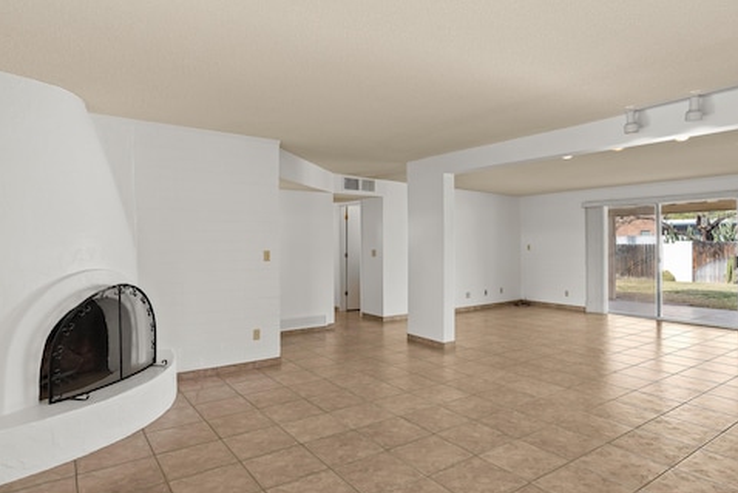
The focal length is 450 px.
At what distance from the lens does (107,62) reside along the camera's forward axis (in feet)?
9.73

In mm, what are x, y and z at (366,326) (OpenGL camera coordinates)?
(-22, -1313, -7460)

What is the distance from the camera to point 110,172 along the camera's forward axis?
3813mm

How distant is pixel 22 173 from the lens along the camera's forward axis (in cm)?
303

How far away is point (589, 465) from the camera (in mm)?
2690

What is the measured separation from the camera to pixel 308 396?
4.09 metres

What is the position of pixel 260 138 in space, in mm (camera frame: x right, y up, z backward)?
(-1170, 1176, -4995)

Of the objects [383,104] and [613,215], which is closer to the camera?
[383,104]

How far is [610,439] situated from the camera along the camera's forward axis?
3.03 metres

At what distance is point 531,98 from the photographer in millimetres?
3518

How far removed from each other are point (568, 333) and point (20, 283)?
6547mm

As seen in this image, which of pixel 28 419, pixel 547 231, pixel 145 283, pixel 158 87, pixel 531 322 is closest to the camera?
pixel 28 419

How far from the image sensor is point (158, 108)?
156 inches

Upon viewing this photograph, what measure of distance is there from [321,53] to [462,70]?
0.94m

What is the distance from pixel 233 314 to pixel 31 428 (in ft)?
7.35

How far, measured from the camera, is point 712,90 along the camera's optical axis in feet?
10.6

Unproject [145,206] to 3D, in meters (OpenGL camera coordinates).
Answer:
(-2.11, 0.38, -4.44)

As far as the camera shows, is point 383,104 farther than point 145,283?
No

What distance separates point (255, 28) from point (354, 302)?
278 inches

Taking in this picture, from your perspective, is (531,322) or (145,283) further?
(531,322)

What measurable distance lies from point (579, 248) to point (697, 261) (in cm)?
258

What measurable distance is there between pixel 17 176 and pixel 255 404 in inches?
93.3

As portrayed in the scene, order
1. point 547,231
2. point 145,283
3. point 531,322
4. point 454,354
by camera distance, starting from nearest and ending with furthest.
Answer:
point 145,283 → point 454,354 → point 531,322 → point 547,231
